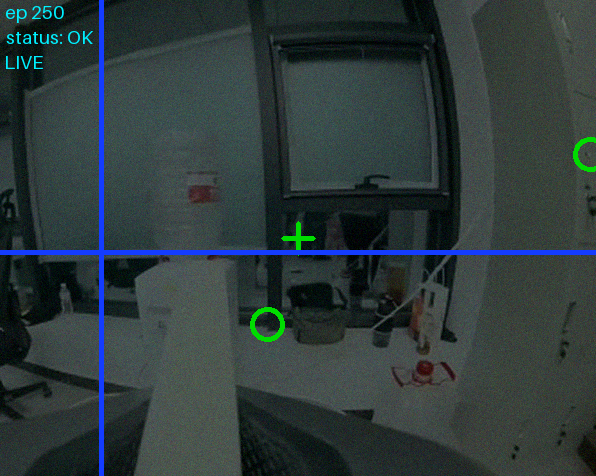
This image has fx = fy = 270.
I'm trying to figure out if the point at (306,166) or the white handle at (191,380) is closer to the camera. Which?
the white handle at (191,380)

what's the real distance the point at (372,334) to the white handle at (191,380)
about 5 feet

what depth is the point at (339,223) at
about 5 feet

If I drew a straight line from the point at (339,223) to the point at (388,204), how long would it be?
about 1 foot

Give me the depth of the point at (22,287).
about 4 feet

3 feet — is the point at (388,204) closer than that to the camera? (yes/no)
no

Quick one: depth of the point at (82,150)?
about 4 feet

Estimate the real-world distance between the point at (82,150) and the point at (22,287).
about 4 feet

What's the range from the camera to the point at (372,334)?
about 5 feet

